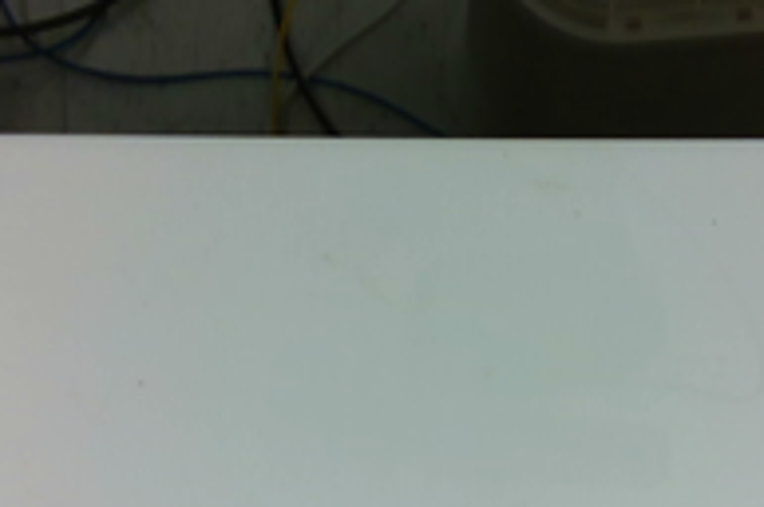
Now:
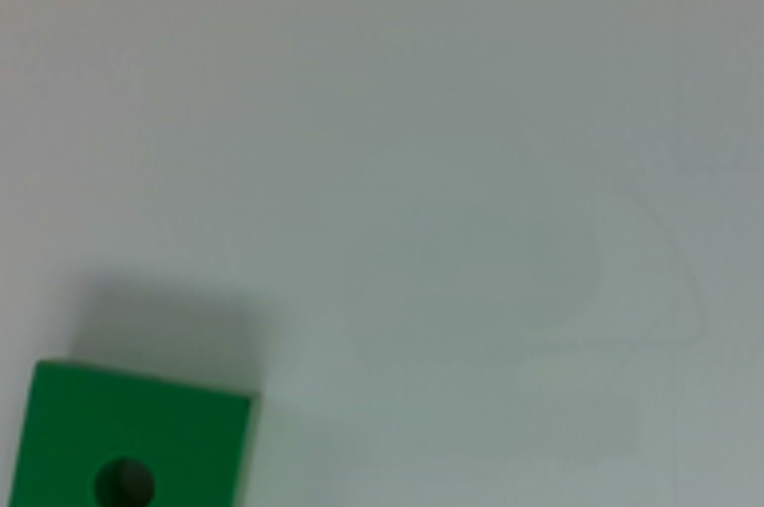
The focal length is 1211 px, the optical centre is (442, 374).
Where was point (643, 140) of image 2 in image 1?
out of view
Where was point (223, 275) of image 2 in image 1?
out of view
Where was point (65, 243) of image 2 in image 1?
out of view
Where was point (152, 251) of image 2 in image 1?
out of view
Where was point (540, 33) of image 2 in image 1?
out of view
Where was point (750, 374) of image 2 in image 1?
out of view
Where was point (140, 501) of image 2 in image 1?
out of view
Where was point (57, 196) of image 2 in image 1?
out of view
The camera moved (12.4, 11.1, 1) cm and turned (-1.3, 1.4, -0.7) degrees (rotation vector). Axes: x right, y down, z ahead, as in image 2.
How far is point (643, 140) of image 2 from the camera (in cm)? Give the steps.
In image 1: out of view, so can't triangulate
Estimated depth ≈ 35.7 cm
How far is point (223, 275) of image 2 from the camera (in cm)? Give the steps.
In image 1: out of view, so can't triangulate
Estimated depth ≈ 35.5 cm
